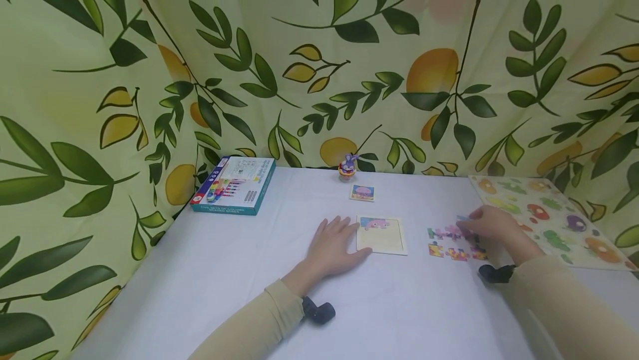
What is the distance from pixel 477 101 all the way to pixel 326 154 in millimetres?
392

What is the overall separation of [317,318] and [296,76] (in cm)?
54.3

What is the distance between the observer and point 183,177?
1.902 feet

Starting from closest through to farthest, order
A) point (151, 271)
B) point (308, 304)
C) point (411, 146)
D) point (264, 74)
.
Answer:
1. point (308, 304)
2. point (151, 271)
3. point (264, 74)
4. point (411, 146)

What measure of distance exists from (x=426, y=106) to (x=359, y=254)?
395 mm

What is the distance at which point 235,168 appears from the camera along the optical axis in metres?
0.687

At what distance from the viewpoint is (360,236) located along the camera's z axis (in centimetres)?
53.7

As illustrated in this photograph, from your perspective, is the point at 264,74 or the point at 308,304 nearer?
the point at 308,304

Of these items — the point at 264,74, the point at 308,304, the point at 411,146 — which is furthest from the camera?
the point at 411,146

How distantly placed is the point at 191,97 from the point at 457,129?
68.9 centimetres

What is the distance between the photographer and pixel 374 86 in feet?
1.719

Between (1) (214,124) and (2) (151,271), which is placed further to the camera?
(1) (214,124)

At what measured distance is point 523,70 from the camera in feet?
1.541

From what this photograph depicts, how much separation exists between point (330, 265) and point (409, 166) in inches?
16.35

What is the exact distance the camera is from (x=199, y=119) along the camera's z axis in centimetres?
65.3

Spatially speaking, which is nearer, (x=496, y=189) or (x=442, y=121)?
(x=442, y=121)

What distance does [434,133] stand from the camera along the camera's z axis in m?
0.594

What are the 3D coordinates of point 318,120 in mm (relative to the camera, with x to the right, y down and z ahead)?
(0, -177, 612)

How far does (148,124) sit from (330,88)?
1.243ft

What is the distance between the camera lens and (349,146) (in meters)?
0.658

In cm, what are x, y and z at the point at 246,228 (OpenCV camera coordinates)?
(-17.6, 13.0, 56.3)

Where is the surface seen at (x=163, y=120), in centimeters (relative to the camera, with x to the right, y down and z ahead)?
(-31.7, -13.7, 47.2)

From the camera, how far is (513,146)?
60.5 centimetres
